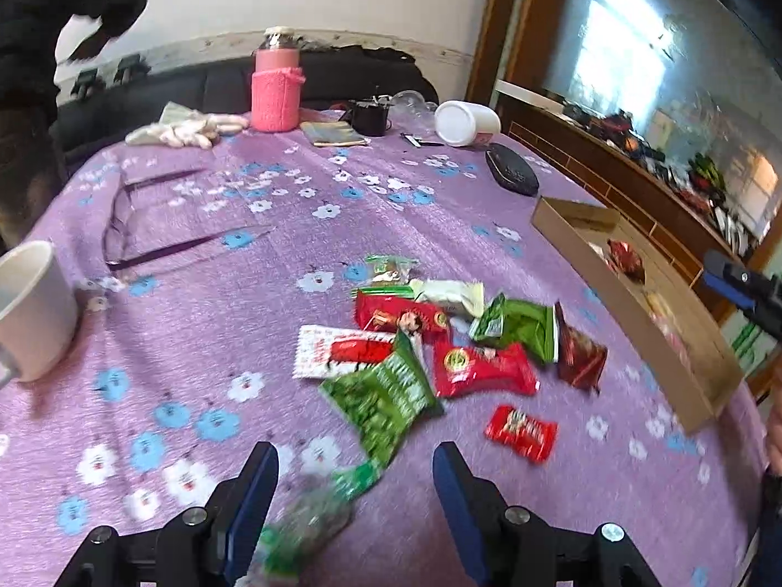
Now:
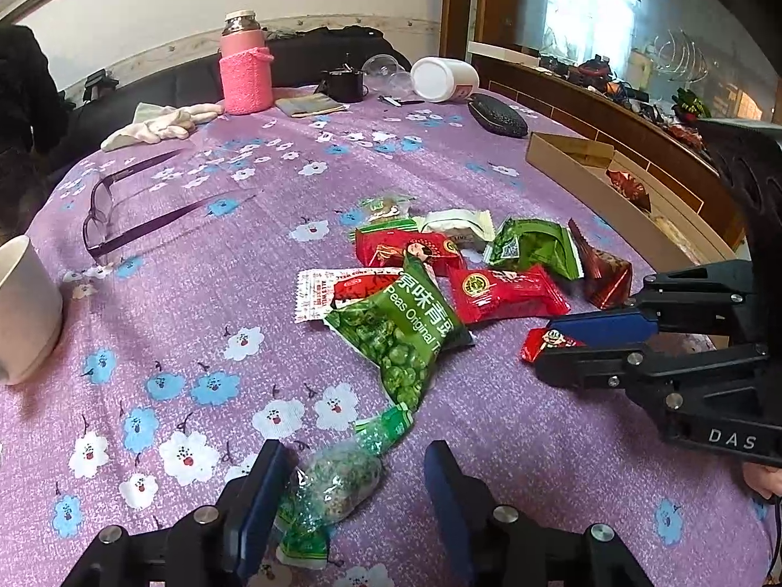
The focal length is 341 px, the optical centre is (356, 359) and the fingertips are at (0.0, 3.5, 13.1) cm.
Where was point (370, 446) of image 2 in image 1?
[343, 492]
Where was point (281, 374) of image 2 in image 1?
[277, 420]
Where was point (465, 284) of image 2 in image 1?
[447, 359]
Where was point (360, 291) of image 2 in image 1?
[353, 356]
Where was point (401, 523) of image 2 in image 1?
[364, 558]
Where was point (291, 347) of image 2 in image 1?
[287, 397]
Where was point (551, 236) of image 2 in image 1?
[535, 319]
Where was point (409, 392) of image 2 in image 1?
[383, 452]
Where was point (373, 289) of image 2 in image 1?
[365, 355]
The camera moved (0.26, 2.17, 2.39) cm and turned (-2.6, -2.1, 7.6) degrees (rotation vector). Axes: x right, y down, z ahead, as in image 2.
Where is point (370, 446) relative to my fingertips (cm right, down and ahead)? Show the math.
Same point in image 1: (343, 492)
Lens distortion: too large to triangulate
Estimated depth ≈ 12.3 cm
Right of the camera = (x - centre x) * depth / focal length = (370 - 356) * 12.3 / 341 = 0.5 cm
Down from the camera = (y - centre y) * depth / focal length = (446 - 359) * 12.3 / 341 = 3.1 cm
From the fingertips = (right, down, depth) - fingertips = (0.5, 3.1, 12.3) - (0.0, 3.5, 13.1) = (0.5, -0.4, -0.8) cm
Is that point where the fingertips would close? yes
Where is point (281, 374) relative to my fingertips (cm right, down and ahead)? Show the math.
Same point in image 1: (277, 420)
Lens distortion: small
Corrected for the turn = (277, 420) rotated by (2.6, 2.1, -7.6) degrees = (298, 413)
Shift in y = 413 - 374 = 39 px
Pixels from centre = 413 - 359 = 54 px
Depth = (focal length * move down - pixels from centre * move ahead) / shift = (341 * 2.17 - 54 * 2.39) / 39 = (739.97 - 129.06) / 39 = 610.91 / 39 = 15.7 cm
Right of the camera = (x - centre x) * depth / focal length = (281 - 356) * 15.7 / 341 = -3.5 cm
Down from the camera = (y - centre y) * depth / focal length = (374 - 359) * 15.7 / 341 = 0.7 cm
From the fingertips = (right, down, depth) - fingertips = (-3.5, 0.7, 15.7) - (0.0, 3.5, 13.1) = (-3.5, -2.8, 2.6) cm
Is that point where the fingertips would close? no
